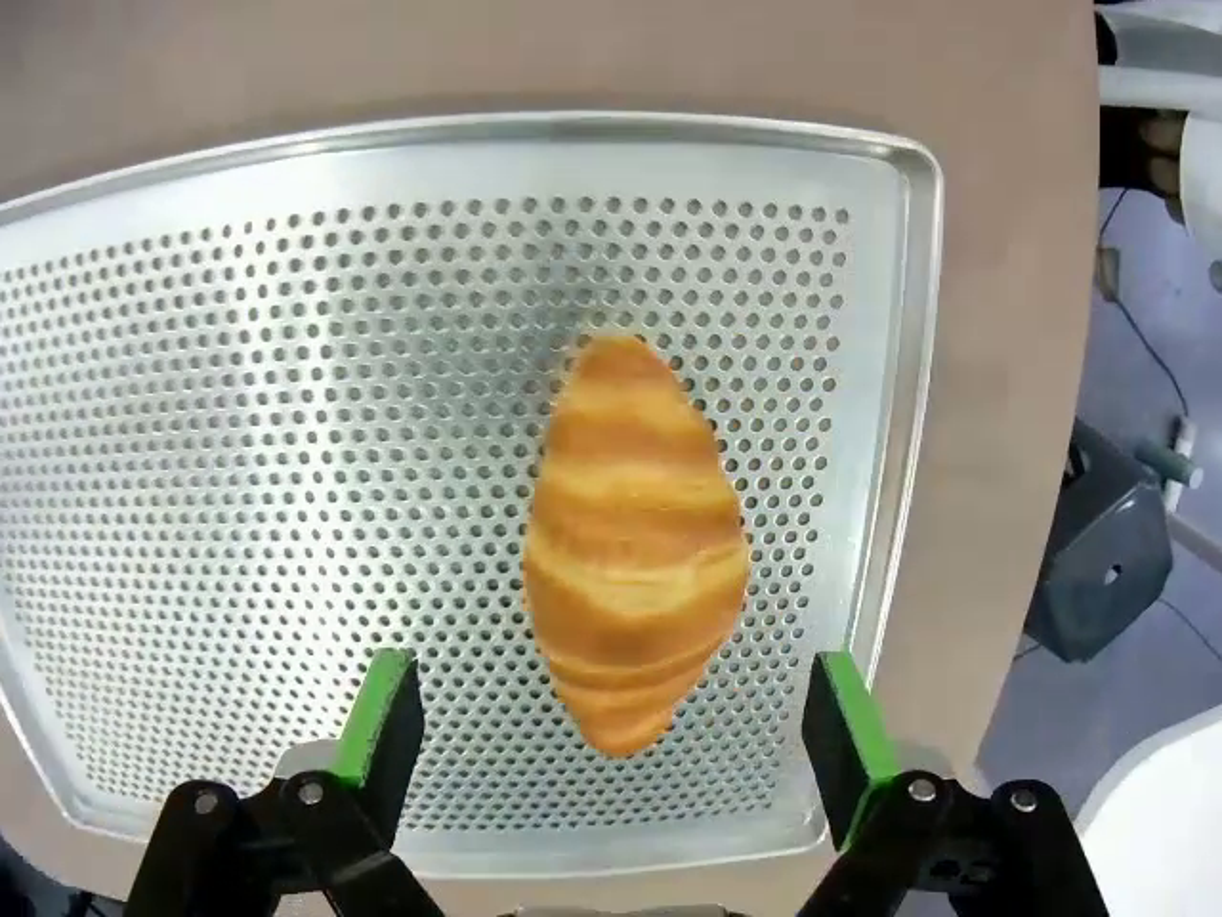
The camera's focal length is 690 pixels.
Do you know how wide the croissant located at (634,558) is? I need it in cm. 6.7
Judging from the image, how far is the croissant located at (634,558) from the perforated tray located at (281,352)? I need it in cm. 13.1
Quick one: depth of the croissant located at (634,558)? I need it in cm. 18.6
